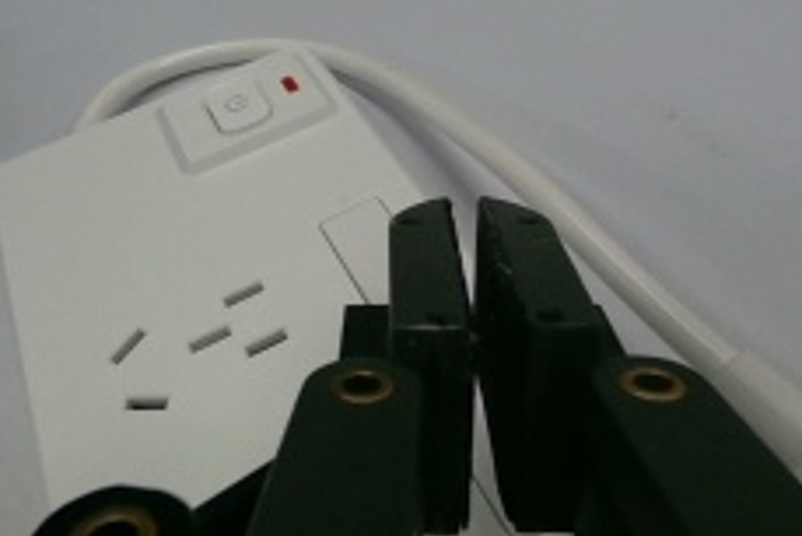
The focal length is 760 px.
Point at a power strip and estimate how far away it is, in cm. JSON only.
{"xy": [194, 218], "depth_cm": 16.0}
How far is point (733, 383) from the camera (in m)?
0.12
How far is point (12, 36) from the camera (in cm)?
26.4
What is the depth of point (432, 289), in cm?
8.2
